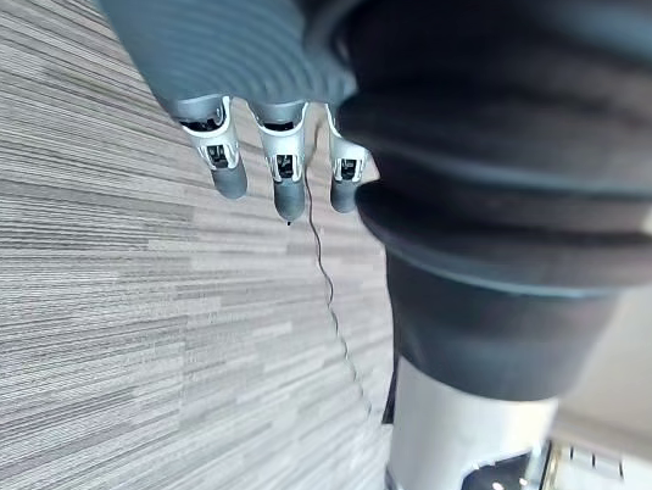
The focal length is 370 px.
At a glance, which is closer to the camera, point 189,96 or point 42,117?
point 189,96

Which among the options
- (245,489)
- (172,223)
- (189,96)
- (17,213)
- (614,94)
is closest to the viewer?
(614,94)

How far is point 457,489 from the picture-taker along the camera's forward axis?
82mm

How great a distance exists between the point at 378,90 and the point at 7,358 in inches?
25.02

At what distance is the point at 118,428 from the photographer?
63.5 centimetres

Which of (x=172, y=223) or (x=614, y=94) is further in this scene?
(x=172, y=223)

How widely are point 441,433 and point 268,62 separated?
0.282 feet

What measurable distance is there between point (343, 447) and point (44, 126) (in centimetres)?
132.8

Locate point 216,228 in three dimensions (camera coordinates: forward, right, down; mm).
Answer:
(742, -219, -32)

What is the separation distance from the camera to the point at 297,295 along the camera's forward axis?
0.99 m

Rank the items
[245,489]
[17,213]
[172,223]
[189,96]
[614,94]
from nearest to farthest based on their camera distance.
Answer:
[614,94] → [189,96] → [17,213] → [172,223] → [245,489]

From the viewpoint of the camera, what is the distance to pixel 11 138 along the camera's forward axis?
18.34 inches

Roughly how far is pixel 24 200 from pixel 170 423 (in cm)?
47.7

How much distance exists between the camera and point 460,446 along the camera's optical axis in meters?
0.08

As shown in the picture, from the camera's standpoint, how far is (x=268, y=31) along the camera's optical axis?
7.1cm

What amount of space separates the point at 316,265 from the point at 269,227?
0.23 m

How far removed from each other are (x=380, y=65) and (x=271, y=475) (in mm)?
1184

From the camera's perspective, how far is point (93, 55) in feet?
1.72

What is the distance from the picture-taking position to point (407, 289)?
0.07 meters

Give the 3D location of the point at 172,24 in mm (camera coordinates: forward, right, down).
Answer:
(71, -29, -41)

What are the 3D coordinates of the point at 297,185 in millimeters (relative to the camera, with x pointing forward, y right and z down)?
(171, -13, -27)

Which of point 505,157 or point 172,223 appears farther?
point 172,223

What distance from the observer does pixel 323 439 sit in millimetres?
1229
